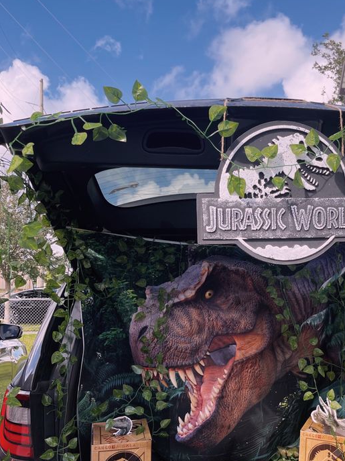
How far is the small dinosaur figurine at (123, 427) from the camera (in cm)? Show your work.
Endpoints: (111, 426), (133, 426)
Physical size ~ 11.5 cm
Size in pixels = 133 - 111 = 22 px
Focal length ~ 450 px
Distance from the camera = focal length * physical size / size in pixels = 450 * 11.5 / 22 = 235.2 cm
